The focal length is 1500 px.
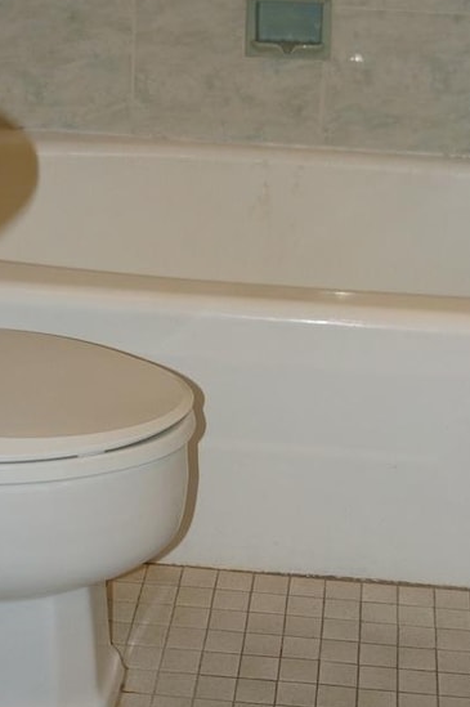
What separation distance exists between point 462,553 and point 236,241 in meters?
0.79

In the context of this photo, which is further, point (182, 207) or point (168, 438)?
point (182, 207)

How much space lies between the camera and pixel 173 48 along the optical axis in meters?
2.65

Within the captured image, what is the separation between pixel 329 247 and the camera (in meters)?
2.68

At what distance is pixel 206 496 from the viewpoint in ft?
7.10

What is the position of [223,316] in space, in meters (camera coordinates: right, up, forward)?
(-0.02, 0.05, 2.03)

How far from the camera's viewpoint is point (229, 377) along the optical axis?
2.07 meters

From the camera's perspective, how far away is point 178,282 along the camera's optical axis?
2085 mm

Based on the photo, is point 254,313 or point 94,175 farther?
point 94,175

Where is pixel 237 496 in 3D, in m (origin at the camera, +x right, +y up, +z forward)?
(0.00, -0.20, 2.16)

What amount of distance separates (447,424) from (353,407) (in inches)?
5.2

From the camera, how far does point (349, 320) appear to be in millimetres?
2019

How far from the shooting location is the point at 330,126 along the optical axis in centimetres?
268

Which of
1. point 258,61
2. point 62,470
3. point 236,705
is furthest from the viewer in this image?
point 258,61

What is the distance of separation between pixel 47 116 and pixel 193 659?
1142 mm

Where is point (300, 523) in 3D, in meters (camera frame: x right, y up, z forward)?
(0.09, -0.24, 2.16)

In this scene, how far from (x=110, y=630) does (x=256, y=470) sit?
303 millimetres

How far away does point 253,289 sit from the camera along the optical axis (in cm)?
208

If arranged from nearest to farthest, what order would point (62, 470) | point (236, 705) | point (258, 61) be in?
point (62, 470) → point (236, 705) → point (258, 61)

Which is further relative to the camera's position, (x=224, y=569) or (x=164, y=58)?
(x=164, y=58)

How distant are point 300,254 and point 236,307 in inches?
26.9

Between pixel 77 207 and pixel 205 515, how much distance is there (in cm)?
74

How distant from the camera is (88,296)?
6.66 ft
